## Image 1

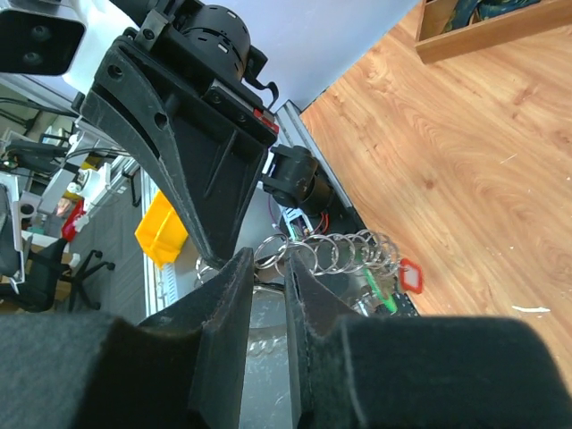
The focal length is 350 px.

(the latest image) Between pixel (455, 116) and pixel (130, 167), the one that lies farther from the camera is pixel (130, 167).
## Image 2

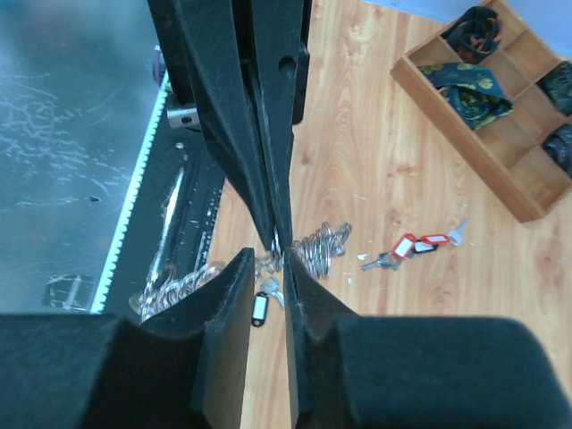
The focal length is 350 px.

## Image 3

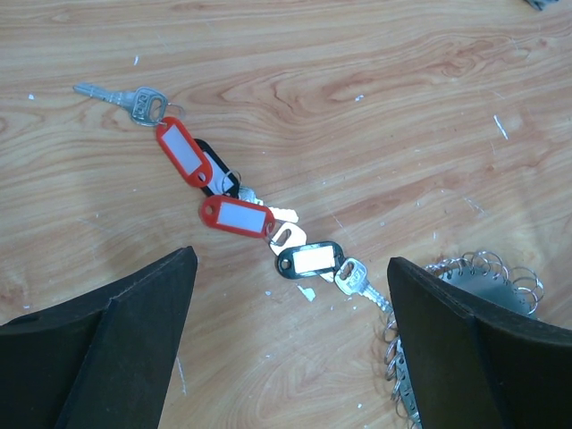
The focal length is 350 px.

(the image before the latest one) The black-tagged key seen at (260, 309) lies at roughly 489 mm from the camera.
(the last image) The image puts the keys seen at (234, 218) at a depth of 227 mm.
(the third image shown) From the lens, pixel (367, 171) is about 273 mm away.
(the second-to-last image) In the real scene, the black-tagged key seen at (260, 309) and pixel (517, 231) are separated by 453 mm, point to point.
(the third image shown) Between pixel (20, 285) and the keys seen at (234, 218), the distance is 122 mm.
